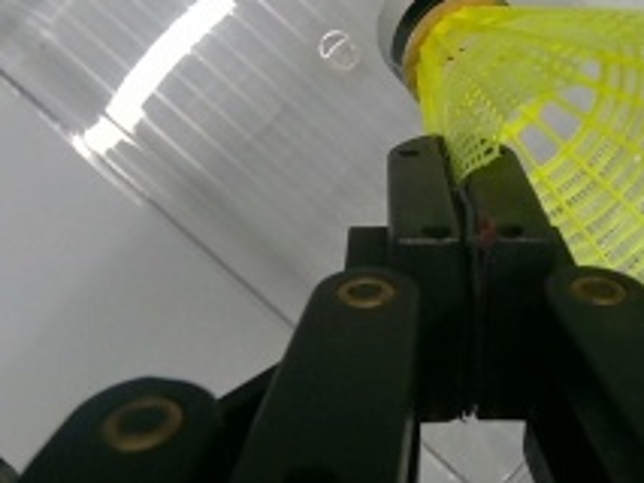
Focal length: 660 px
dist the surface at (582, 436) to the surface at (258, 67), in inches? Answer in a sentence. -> I'd say 7.9 in.
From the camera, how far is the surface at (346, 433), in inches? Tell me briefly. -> Approximately 2.3 in.
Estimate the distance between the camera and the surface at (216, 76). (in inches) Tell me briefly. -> About 9.8 in.
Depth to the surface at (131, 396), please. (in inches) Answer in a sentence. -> Its depth is about 2.6 in.
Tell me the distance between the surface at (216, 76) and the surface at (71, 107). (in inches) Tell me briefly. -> approx 2.1 in
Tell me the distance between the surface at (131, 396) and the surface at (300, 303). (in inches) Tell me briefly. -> About 7.2 in apart.
